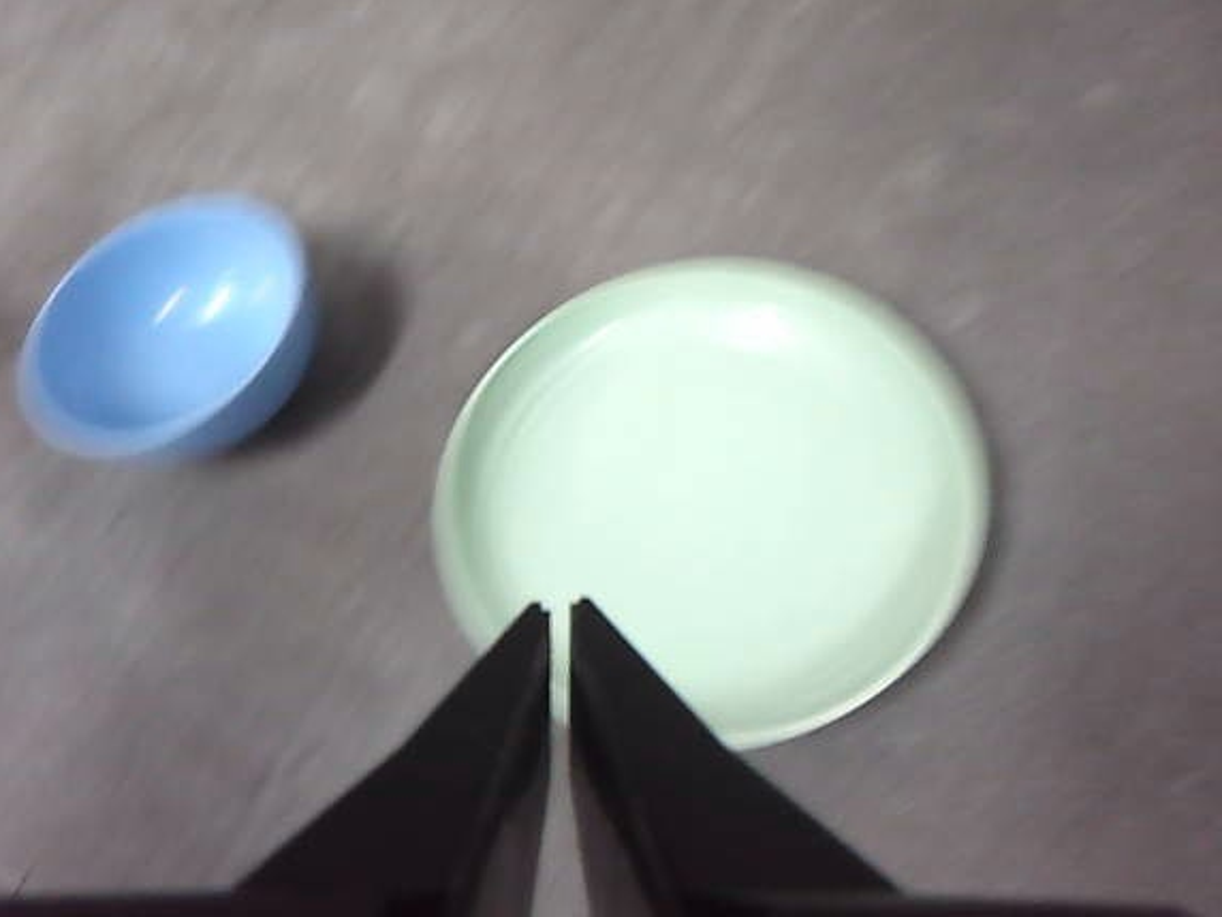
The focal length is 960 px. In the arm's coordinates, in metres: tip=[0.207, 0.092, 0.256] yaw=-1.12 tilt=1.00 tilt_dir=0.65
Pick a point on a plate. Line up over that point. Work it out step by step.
Plate: pixel (725, 452)
Spot straight below the gripper: (765, 896)
Error right in the picture: about 0.005 m, ignoring height (the point only appears left of the landing spot because of the viewpoint)
Error up in the picture: about 0.157 m
Picture right, in the arm's axes = (cos(yaw), sin(yaw)) = (cos(-1.12), sin(-1.12)) = (0.436, -0.900)
Picture up, in the arm's axes = (-sin(yaw), cos(yaw)) = (0.900, 0.436)
Move = error right * picture right + error up * picture up = 0.005 * (0.436, -0.900) + 0.157 * (0.900, 0.436) = (0.143, 0.064) m
New position = tip + move = (0.207, 0.092) + (0.143, 0.064) = (0.350, 0.156) m
Distance to move = sqrt(0.143^2 + 0.064^2) = 0.157 m
Lined up already (within 0.02 m)? 0.157 >= 0.02, so no
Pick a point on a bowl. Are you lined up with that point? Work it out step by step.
Bowl: pixel (169, 340)
Spot straight below the gripper: (765, 896)
Error right in the picture: about -0.259 m
Error up in the picture: about 0.250 m
Picture right, in the arm's axes = (cos(yaw), sin(yaw)) = (cos(-1.12), sin(-1.12)) = (0.436, -0.900)
Picture up, in the arm's axes = (-sin(yaw), cos(yaw)) = (0.900, 0.436)
Move = error right * picture right + error up * picture up = -0.259 * (0.436, -0.900) + 0.250 * (0.900, 0.436) = (0.112, 0.342) m
New position = tip + move = (0.207, 0.092) + (0.112, 0.342) = (0.319, 0.434) m
Distance to move = sqrt(0.112^2 + 0.342^2) = 0.360 m
Lined up (within 0.02 m)? 0.360 >= 0.02, so no
